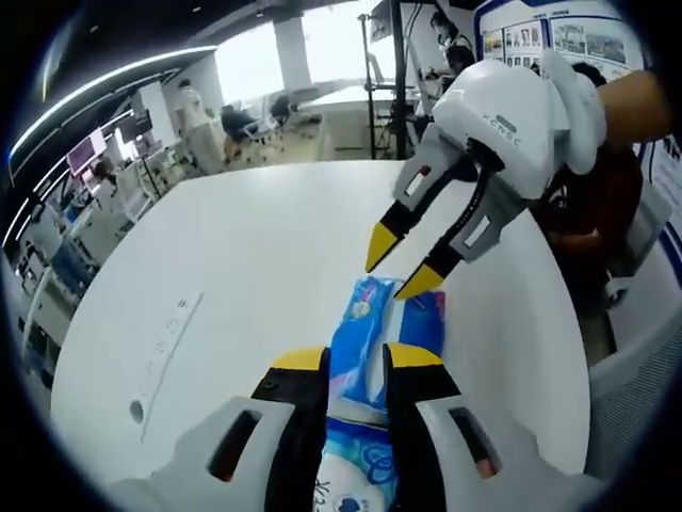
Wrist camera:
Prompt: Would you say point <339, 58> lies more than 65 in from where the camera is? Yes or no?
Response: Yes

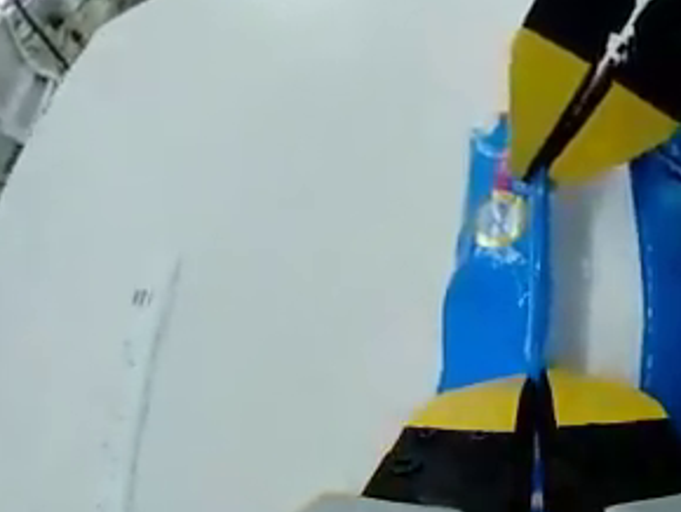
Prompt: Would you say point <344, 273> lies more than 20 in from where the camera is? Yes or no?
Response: No

